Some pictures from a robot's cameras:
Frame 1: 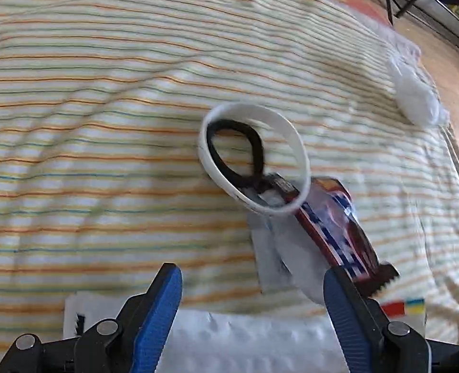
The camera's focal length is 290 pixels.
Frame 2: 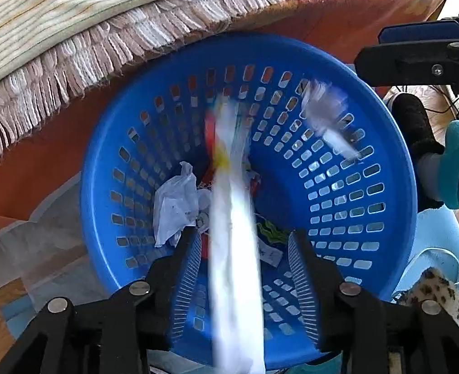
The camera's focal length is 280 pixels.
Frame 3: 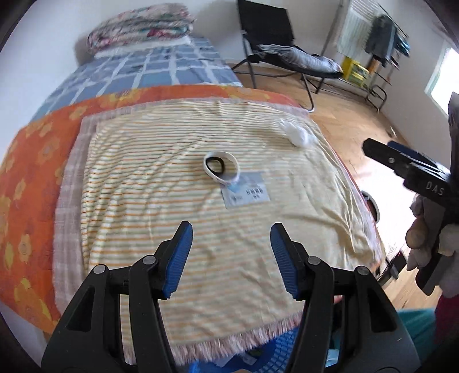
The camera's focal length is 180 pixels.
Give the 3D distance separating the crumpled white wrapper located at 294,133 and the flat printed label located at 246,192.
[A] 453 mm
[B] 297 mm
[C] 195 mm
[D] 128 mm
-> C
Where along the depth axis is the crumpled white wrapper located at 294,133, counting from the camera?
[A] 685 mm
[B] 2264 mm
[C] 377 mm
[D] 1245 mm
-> C
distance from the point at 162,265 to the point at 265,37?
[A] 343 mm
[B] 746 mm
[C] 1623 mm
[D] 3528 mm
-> C
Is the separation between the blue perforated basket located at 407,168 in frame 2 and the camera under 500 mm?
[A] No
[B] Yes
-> B
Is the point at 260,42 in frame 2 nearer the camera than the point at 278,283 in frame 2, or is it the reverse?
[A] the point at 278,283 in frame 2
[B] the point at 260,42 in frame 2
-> B
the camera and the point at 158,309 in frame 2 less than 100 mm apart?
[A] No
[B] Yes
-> B
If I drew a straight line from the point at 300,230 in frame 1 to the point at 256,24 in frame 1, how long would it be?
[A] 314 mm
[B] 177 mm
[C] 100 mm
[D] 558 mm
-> B
